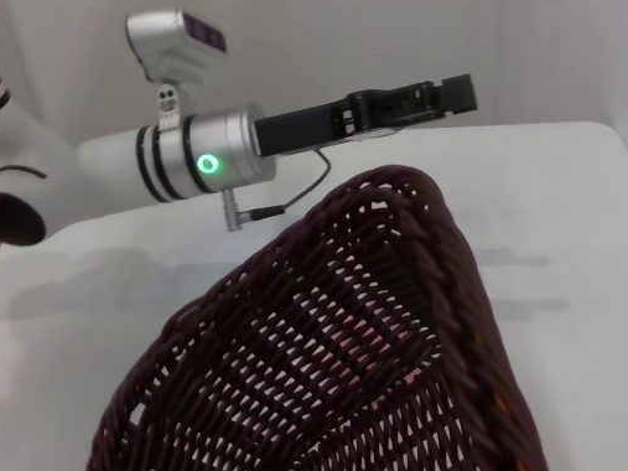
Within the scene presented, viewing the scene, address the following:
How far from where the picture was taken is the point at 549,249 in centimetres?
68.5

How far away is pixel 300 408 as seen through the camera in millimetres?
489

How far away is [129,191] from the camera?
0.589 m

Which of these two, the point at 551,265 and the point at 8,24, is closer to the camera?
the point at 551,265

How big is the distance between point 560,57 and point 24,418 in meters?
0.772

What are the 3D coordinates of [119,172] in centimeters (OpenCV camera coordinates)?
(-14.8, -4.8, 58.2)

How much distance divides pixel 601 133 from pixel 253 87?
23.88 inches

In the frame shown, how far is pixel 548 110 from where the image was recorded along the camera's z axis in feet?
3.490

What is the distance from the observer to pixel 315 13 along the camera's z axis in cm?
118.3

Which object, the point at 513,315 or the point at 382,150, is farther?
the point at 382,150

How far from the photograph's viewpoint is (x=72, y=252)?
30.07 inches

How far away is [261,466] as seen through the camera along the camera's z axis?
19.52 inches

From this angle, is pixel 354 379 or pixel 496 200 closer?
pixel 354 379

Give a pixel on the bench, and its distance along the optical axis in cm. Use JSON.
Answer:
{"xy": [614, 300], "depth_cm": 61.9}

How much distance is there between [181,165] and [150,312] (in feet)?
0.535

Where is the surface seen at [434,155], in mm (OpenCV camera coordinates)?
(138, -92, 857)

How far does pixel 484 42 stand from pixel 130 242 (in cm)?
69.7

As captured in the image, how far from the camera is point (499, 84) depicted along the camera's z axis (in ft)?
4.151
